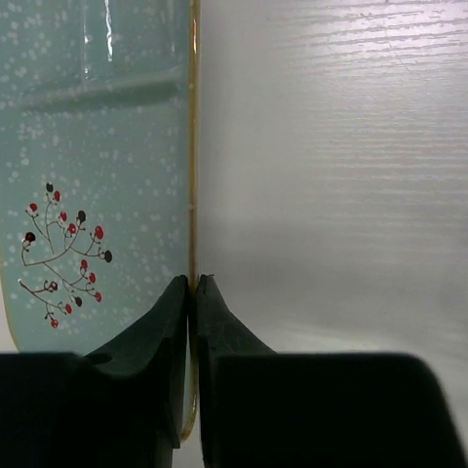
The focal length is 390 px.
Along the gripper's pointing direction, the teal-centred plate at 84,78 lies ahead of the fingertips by 8 cm.
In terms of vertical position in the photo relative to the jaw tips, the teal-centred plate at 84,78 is further up.
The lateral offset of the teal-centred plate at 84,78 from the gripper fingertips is 5 cm to the left.
